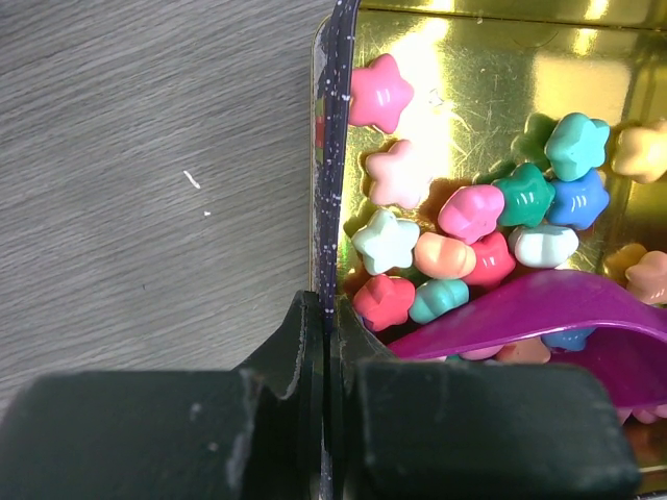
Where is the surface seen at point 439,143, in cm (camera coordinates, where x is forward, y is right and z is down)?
(17.7, 4.5, -4.7)

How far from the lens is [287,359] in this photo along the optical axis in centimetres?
8.5

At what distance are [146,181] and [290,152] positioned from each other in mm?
72

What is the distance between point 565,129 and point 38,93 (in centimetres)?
24.0

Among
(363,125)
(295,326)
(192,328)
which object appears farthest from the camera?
(192,328)

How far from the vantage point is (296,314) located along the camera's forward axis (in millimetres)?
119

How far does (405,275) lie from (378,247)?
2.3 centimetres

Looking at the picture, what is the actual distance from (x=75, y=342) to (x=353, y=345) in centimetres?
18.3

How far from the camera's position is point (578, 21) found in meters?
0.171

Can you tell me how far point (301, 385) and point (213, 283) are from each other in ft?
0.485

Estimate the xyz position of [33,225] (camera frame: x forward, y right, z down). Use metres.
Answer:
(0.201, -0.150, -0.013)

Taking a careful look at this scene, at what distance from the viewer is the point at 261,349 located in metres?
0.093

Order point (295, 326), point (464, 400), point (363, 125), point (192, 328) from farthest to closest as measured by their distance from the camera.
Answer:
point (192, 328)
point (363, 125)
point (295, 326)
point (464, 400)

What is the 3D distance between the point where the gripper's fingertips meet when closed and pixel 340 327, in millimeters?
43

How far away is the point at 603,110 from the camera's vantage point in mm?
181

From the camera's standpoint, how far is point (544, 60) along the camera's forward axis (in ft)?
0.570

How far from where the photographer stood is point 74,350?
0.692 feet

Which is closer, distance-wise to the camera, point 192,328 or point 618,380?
point 618,380

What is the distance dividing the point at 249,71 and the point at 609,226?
0.611ft

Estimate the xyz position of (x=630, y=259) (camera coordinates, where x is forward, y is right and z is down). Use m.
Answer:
(0.196, 0.143, 0.004)

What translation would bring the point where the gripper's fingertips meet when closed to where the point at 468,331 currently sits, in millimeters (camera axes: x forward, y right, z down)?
(7, 55, 12)

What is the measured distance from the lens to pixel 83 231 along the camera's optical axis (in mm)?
202

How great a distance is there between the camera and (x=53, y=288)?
20.6 centimetres

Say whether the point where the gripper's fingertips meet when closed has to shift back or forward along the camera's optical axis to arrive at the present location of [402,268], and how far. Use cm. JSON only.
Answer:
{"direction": "forward", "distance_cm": 3.8}

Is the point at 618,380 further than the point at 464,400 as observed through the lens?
Yes

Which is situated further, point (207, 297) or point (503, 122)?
point (207, 297)

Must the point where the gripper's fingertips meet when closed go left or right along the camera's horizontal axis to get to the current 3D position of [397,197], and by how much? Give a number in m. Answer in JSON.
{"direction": "right", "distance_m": 0.030}
